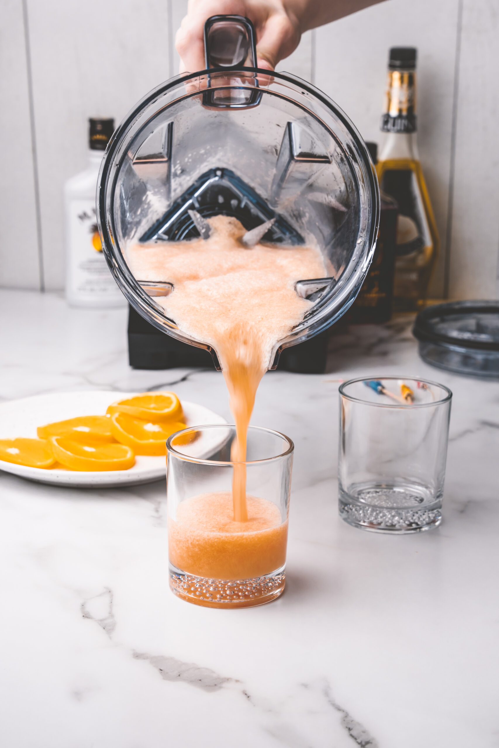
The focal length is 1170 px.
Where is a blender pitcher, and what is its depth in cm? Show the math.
Location: (241, 177)
Edge pixels: (121, 126), (376, 234)
Size in pixels = √((376 − 121)² + (234 − 126)²) = 277 px
Physical size ≈ 19.0 cm
Depth = focal length × physical size / size in pixels = 1170 × 19.0 / 277 = 80.3 cm
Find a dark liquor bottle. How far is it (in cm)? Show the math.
Location: (408, 184)
Edge pixels: (396, 47), (414, 310)
Size in pixels = √((414 − 396)² + (310 − 47)²) = 264 px
Physical size ≈ 29.8 cm
Depth = focal length × physical size / size in pixels = 1170 × 29.8 / 264 = 132.1 cm
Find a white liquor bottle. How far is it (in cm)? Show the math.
Location: (85, 230)
Edge pixels: (87, 305), (90, 119)
Size in pixels = √((90 − 87)² + (305 − 119)²) = 186 px
Physical size ≈ 21.1 cm
Depth = focal length × physical size / size in pixels = 1170 × 21.1 / 186 = 132.7 cm
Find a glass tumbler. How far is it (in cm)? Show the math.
Location: (226, 516)
Edge pixels: (227, 426), (227, 607)
Size in pixels = 607 − 426 = 181 px
Physical size ≈ 10.9 cm
Depth = focal length × physical size / size in pixels = 1170 × 10.9 / 181 = 70.5 cm
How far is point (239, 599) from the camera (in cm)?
70.4
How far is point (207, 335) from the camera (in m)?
0.77
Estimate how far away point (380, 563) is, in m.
0.75
